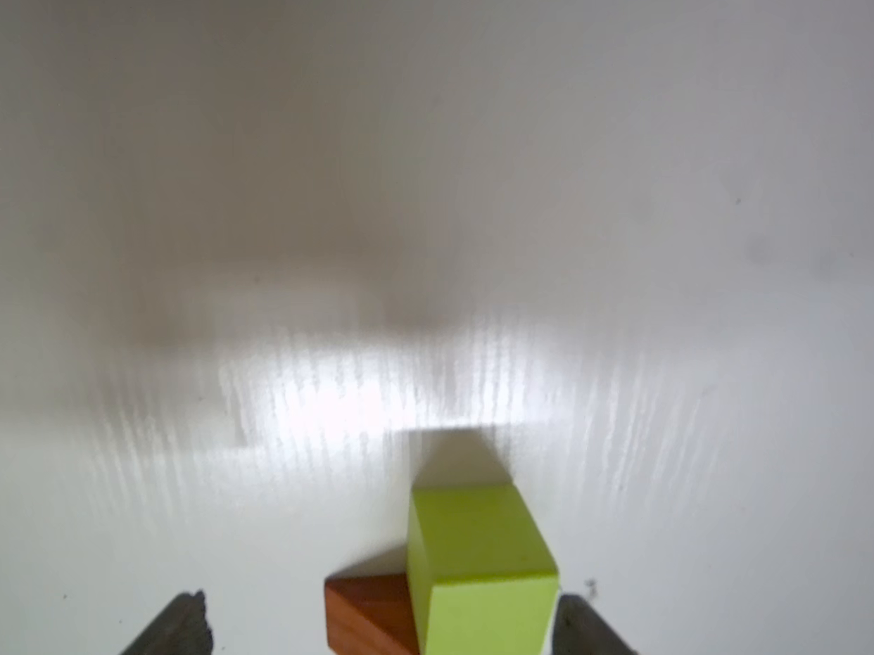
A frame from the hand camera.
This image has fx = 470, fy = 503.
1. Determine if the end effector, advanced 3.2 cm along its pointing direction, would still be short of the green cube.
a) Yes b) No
b)
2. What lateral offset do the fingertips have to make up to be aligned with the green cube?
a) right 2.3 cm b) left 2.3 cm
a)
